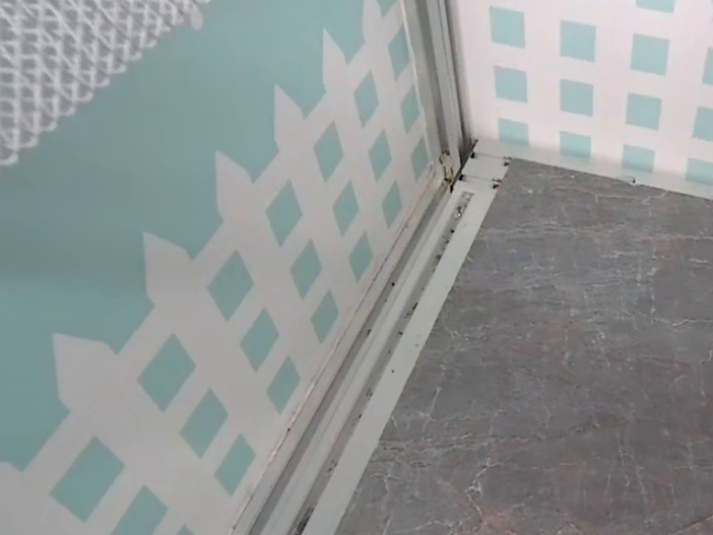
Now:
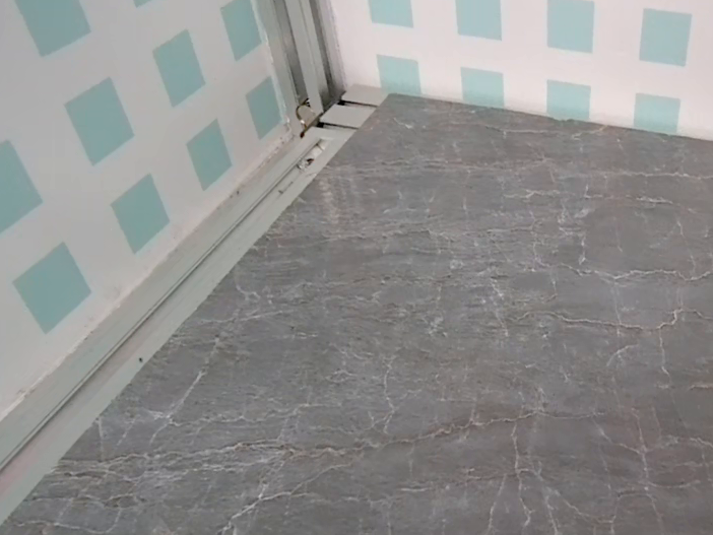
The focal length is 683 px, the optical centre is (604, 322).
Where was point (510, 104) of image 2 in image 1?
[595, 158]
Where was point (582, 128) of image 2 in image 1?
[650, 193]
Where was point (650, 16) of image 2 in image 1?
[702, 111]
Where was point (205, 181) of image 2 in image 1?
[389, 223]
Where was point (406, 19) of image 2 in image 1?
[522, 97]
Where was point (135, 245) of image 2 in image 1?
[358, 277]
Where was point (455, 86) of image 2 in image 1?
[555, 142]
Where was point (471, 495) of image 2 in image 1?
[597, 468]
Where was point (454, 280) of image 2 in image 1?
[574, 324]
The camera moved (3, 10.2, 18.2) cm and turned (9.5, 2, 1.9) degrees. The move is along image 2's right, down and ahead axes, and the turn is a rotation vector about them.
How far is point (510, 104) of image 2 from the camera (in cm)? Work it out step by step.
In image 1: (595, 158)
Lens distortion: small, but non-square pixels can throw off triangulation
Depth ≈ 46.8 cm
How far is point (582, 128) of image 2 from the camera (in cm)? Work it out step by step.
In image 1: (650, 193)
Lens distortion: small, but non-square pixels can throw off triangulation
Depth ≈ 41.4 cm
